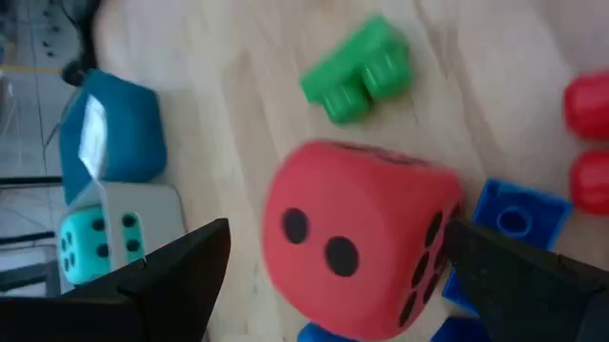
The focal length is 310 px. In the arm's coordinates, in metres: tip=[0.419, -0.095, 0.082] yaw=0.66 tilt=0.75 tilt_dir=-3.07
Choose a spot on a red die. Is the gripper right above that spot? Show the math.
Red die: pixel (357, 237)
Where the gripper would land: (357, 223)
Gap right in the picture ≈ -0.001 m
Gap up in the picture ≈ -0.006 m
Picture right, in the arm's axes = (cos(yaw), sin(yaw)) = (cos(0.66), sin(0.66)) = (0.790, 0.613)
Picture up, in the arm's axes = (-sin(yaw), cos(yaw)) = (-0.613, 0.790)
Move = gap right × picture right + gap up × picture up = -0.001 × (0.790, 0.613) + (-0.006) × (-0.613, 0.790) = (0.003, -0.005) m
Goal = tip + move = (0.419, -0.095) + (0.003, -0.005) = (0.422, -0.100) m
Distance to move = √(0.003² + (-0.005)²) = 0.006 m
Lined up (within 0.02 m)? 0.006 < 0.02, so yes
